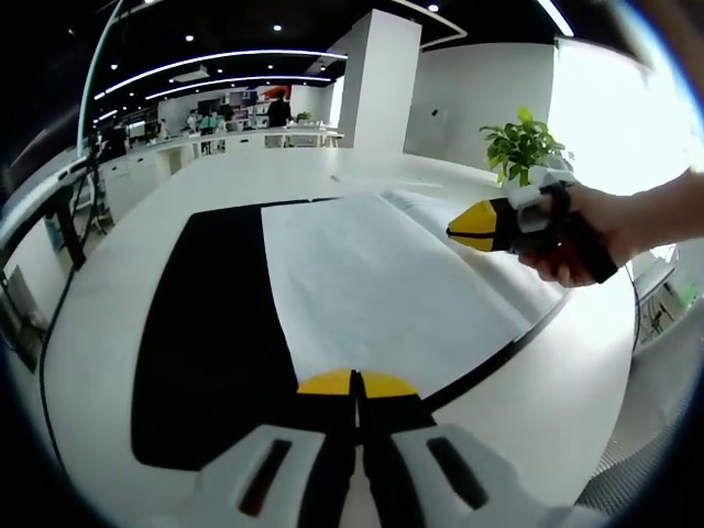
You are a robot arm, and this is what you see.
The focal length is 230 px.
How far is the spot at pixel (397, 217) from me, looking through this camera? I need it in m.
About 0.293 metres
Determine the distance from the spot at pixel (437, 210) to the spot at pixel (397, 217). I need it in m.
About 0.084 metres
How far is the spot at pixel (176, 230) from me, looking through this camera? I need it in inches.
About 9.2 inches
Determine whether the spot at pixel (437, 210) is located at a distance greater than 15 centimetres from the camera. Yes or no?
Yes
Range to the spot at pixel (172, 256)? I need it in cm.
About 19.0 centimetres
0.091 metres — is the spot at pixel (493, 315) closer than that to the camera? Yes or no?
No
